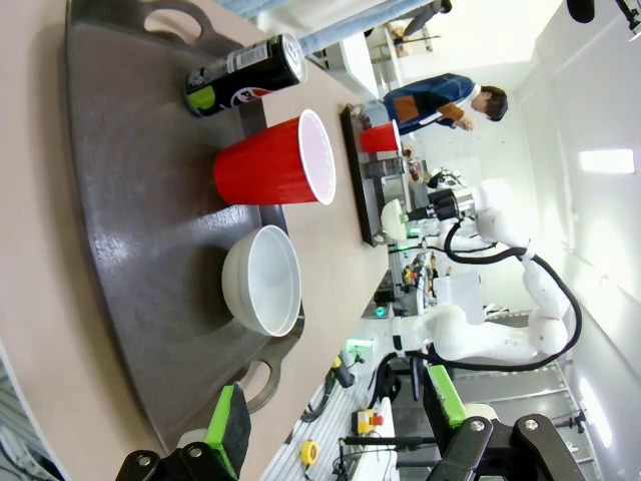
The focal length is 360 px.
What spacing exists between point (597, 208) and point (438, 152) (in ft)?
8.805

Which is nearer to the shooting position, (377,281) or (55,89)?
(55,89)

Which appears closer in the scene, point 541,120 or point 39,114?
point 39,114

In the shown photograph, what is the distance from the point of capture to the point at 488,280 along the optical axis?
4153 millimetres

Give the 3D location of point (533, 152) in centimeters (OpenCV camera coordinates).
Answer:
(277.2, -121.3, 406.7)

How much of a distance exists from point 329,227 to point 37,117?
0.577 metres

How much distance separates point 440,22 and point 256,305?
446.7 centimetres

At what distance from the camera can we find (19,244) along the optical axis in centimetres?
16.2

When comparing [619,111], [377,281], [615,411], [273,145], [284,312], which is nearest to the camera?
[273,145]

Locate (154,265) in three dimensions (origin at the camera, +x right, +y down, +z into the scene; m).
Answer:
(-0.133, 0.015, 0.272)

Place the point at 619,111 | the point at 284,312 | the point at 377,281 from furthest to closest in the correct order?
the point at 619,111 > the point at 377,281 > the point at 284,312

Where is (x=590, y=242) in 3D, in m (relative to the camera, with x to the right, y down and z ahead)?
(2.617, -0.039, 2.841)

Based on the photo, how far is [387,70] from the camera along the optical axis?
3.836m

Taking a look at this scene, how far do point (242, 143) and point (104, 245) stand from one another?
0.180 meters

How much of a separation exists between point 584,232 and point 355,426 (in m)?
3.174

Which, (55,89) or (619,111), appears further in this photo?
(619,111)

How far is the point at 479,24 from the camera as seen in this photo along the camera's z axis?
131.80 inches

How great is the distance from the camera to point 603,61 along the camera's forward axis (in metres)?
1.962

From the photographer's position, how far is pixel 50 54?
0.178m

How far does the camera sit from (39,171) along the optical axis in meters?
0.178

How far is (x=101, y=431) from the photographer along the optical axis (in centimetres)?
19.5

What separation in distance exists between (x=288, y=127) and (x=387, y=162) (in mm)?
842

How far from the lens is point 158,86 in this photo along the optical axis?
0.946 ft
